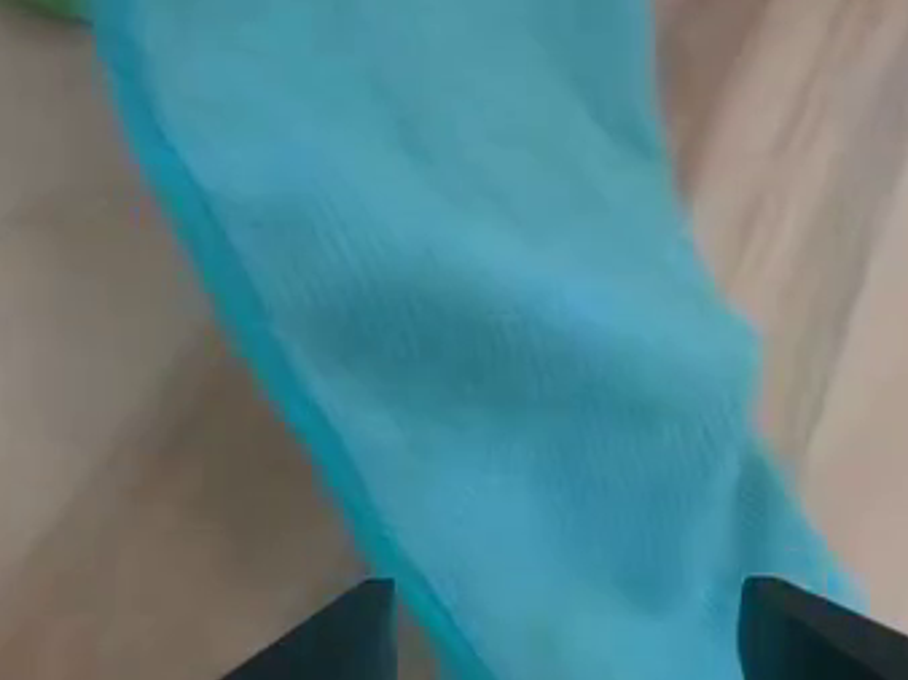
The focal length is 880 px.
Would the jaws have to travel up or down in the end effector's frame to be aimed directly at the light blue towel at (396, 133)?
Up
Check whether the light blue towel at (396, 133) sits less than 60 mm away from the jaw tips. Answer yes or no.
No
